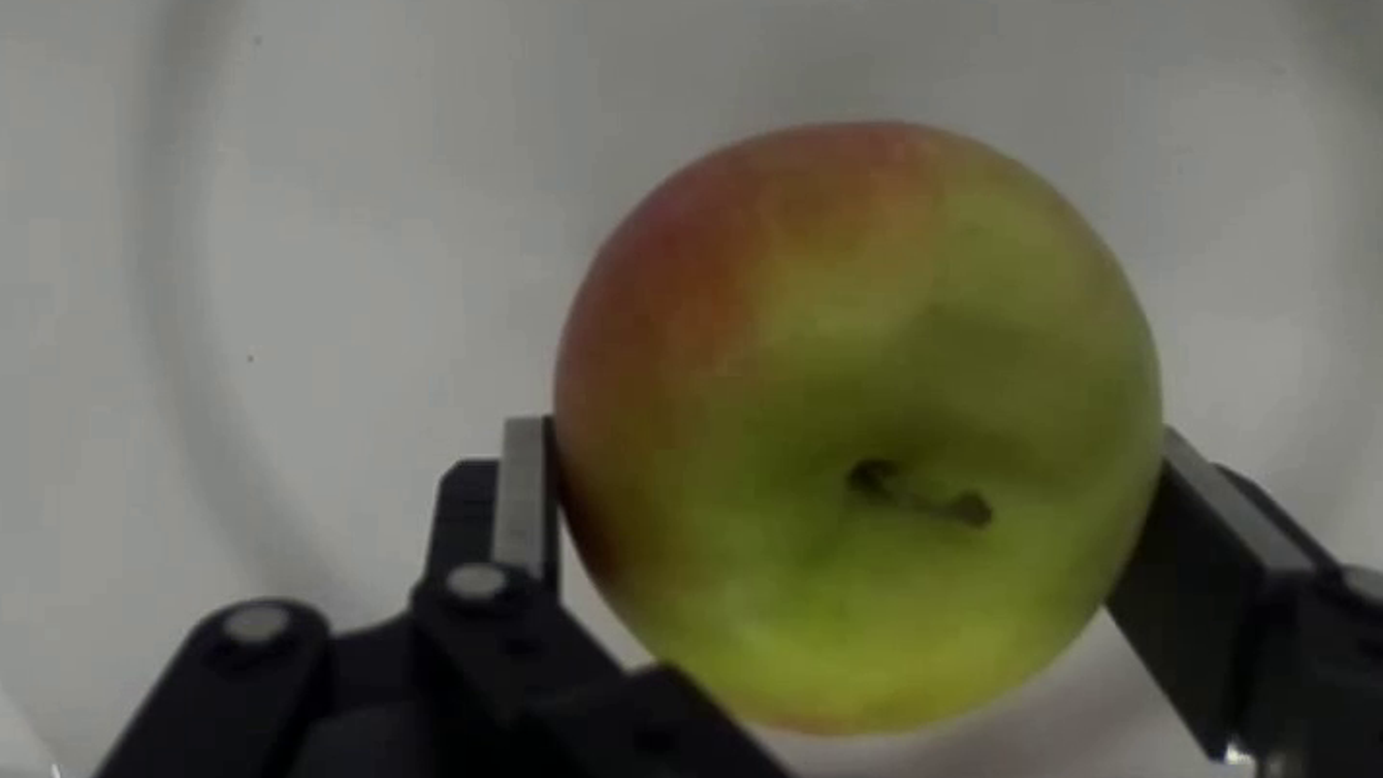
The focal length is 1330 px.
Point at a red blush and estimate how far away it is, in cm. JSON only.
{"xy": [681, 284], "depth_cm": 14.1}
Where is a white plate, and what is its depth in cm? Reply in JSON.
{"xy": [18, 138], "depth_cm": 19.4}
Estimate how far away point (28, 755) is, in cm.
23.7
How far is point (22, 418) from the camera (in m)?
0.201
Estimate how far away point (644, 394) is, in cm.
14.0
